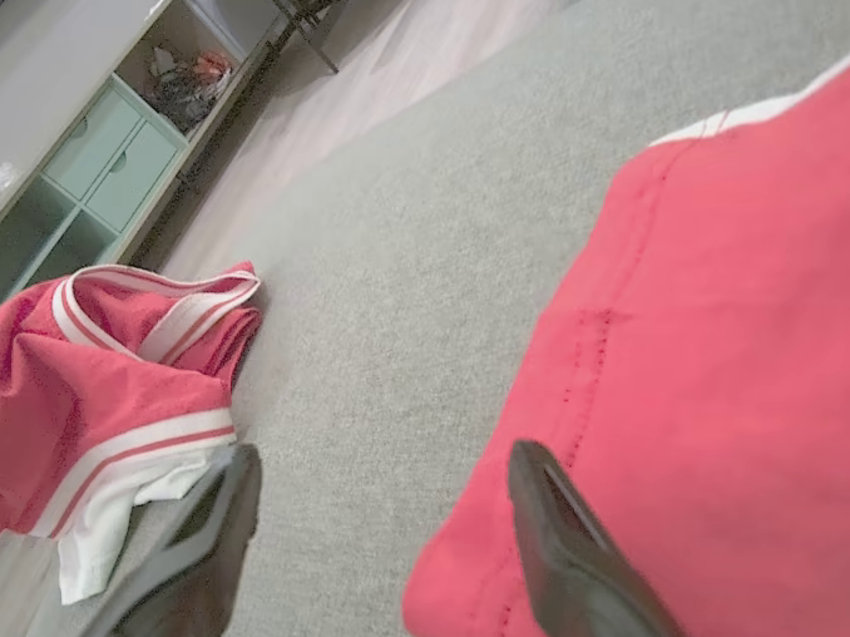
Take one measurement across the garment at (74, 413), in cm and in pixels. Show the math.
Physical size ≈ 17.3 cm
Endpoints: (72, 274), (78, 600)
Size in pixels = sqrt((78 - 72)^2 + (600 - 274)^2) = 326 px
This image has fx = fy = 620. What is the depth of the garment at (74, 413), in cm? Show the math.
Distance = focal length * physical size / size in pixels = 620 * 17.3 / 326 = 32.9 cm
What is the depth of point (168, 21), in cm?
236.9
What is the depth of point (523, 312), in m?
0.202
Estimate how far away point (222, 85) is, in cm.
242.1
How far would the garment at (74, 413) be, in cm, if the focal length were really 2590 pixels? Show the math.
Distance = focal length * physical size / size in pixels = 2590 * 17.3 / 326 = 137.4 cm
